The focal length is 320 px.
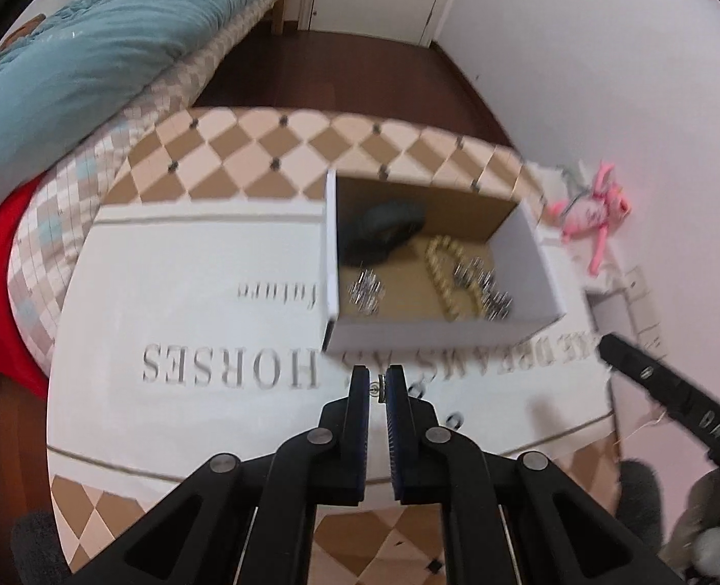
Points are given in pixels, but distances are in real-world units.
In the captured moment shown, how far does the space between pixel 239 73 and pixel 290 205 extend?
1383mm

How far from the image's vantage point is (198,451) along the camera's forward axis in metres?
0.181

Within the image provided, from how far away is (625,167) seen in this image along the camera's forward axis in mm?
596

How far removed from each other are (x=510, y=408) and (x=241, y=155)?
0.373 meters

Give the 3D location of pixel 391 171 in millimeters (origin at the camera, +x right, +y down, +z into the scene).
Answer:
(35, -138, 336)

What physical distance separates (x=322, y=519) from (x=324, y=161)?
33.7cm

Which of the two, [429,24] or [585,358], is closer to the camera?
[585,358]

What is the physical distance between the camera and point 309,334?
23.8 cm

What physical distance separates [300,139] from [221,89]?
45.23 inches

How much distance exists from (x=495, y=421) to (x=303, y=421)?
157mm

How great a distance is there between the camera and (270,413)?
0.205 m

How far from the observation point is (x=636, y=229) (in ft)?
1.947

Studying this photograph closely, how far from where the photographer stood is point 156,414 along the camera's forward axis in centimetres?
18.5

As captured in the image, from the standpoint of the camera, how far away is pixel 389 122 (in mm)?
381

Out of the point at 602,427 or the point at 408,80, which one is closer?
the point at 602,427

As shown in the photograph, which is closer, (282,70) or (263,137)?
(263,137)

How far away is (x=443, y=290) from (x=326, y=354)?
0.385 ft

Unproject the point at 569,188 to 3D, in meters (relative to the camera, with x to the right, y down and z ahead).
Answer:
(0.647, -0.325, 0.776)

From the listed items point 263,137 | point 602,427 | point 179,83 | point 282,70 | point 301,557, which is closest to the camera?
point 301,557

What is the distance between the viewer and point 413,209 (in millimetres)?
237

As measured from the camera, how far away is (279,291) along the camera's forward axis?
0.249 meters

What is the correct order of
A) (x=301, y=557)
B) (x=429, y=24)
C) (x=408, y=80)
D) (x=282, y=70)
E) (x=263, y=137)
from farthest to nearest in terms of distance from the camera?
(x=429, y=24) > (x=408, y=80) > (x=282, y=70) > (x=263, y=137) > (x=301, y=557)

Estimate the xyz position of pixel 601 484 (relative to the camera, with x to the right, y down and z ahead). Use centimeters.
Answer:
(25.5, 20.7, 21.2)
